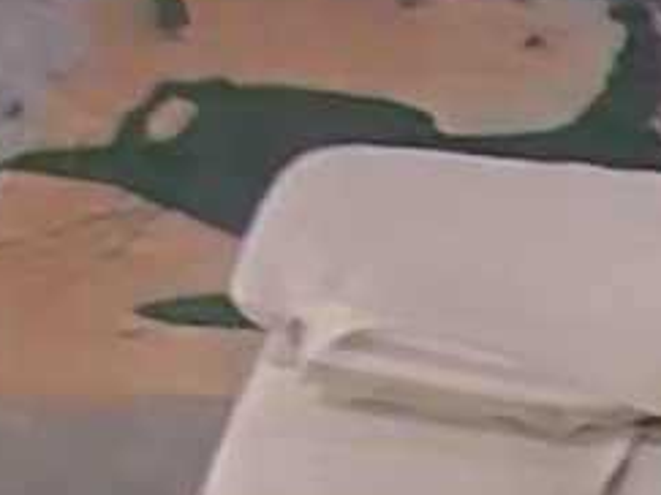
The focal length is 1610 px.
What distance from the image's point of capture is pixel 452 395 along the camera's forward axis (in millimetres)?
986

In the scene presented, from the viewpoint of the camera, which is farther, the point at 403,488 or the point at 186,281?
the point at 186,281

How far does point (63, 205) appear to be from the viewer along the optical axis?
8.789 ft

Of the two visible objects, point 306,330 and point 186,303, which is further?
point 186,303

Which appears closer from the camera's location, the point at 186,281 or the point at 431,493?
the point at 431,493

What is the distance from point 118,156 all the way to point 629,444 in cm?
209.9

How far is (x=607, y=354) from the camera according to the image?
96.0 cm

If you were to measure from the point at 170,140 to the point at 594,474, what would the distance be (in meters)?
2.066

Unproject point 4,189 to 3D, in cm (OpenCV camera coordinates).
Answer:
(-54.2, -9.8, 272.5)

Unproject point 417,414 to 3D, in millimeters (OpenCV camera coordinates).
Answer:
(53, 103, 986)

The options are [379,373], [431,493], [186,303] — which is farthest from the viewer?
[186,303]

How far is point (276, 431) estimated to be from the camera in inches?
37.95

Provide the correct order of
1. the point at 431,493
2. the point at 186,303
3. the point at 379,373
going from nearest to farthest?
the point at 431,493 → the point at 379,373 → the point at 186,303

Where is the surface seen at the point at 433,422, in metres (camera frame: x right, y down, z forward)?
(0.062, 0.105, 0.961)

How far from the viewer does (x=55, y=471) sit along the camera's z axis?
2.144 metres

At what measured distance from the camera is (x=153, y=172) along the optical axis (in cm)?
291.5

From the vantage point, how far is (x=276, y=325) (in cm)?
99.6

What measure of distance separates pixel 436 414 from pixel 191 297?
154.3 centimetres

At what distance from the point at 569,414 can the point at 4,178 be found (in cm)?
189.8

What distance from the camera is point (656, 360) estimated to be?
3.131 ft

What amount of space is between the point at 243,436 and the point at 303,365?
7.1 cm

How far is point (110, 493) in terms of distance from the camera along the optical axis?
2119 millimetres

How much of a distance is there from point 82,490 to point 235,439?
122.3cm
